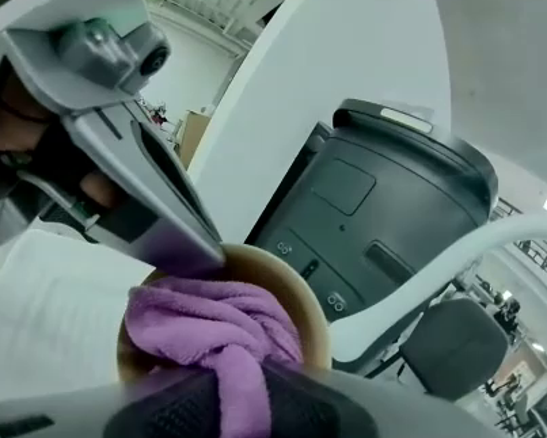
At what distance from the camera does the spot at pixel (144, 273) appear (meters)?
Looks like 0.286 meters.
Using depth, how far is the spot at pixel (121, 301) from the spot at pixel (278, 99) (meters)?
Around 0.562 meters, point to point.
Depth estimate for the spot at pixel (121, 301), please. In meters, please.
Estimated at 0.227 meters.
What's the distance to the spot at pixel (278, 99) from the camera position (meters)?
That's 0.514 meters.
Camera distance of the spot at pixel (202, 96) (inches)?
That's 112.6 inches.
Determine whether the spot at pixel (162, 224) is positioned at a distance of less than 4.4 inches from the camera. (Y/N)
Y.
